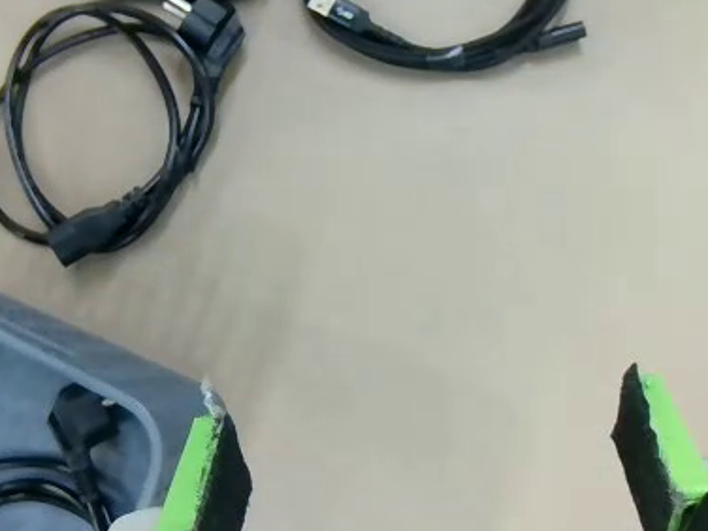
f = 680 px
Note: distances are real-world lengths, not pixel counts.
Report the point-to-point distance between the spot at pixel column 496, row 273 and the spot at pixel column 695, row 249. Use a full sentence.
The spot at pixel column 496, row 273 and the spot at pixel column 695, row 249 are 0.12 metres apart.
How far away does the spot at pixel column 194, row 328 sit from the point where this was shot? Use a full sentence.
In camera coordinates, the spot at pixel column 194, row 328 has a depth of 0.38 metres.
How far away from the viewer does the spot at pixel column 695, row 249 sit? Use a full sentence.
The scene depth at the spot at pixel column 695, row 249 is 0.35 metres.
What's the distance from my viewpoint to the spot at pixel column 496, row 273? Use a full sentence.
Looking through the camera, the spot at pixel column 496, row 273 is about 0.36 metres away.
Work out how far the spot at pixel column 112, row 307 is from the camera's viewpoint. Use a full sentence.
The distance from the camera to the spot at pixel column 112, row 307 is 0.39 metres.
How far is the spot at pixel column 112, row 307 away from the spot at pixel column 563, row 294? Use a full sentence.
The estimated distance from the spot at pixel column 563, row 294 to the spot at pixel column 112, row 307 is 0.26 metres.
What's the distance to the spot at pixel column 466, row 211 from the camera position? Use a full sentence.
The z-distance from the camera to the spot at pixel column 466, row 211 is 0.37 metres.
